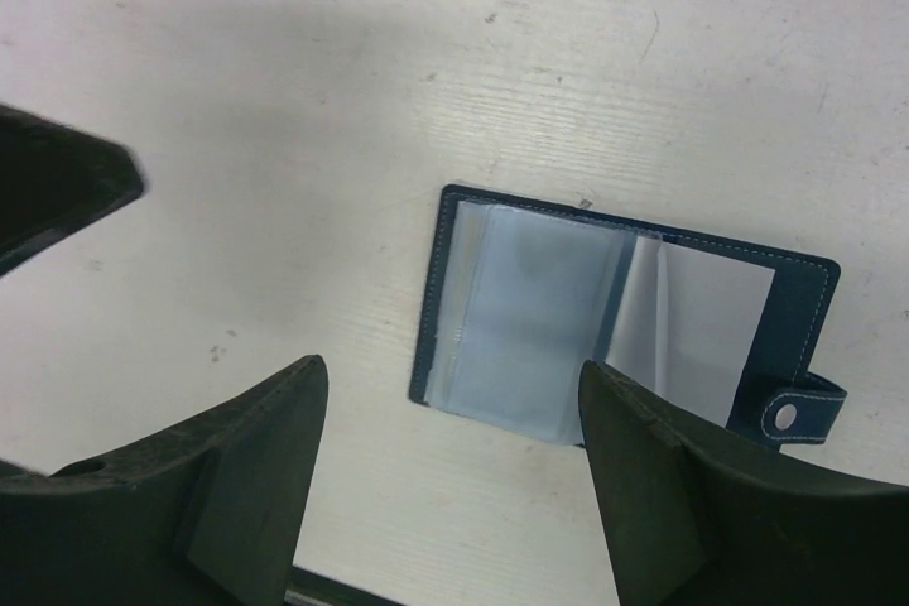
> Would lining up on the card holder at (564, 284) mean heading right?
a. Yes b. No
a.
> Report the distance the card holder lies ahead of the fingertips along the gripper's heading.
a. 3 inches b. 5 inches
a.
